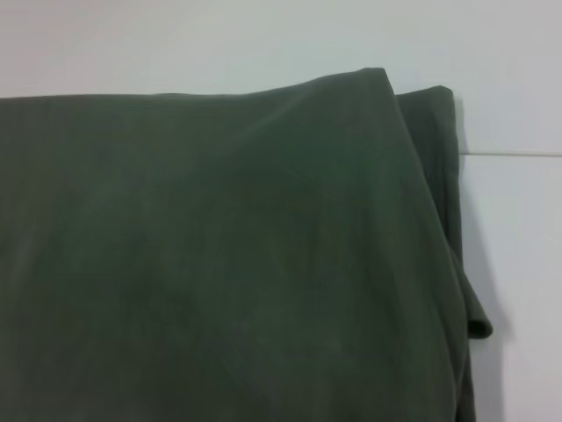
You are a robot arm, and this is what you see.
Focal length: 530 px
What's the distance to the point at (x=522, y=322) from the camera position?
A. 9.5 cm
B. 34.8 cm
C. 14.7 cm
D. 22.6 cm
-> D
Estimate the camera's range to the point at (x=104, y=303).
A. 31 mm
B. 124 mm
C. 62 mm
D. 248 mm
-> D
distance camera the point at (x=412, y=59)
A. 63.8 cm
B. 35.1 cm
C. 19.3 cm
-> B
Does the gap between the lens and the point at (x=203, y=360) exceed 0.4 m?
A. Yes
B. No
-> B
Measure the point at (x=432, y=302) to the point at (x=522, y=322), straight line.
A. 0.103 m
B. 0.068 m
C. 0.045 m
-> C
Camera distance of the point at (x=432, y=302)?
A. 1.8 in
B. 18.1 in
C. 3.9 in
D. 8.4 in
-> D
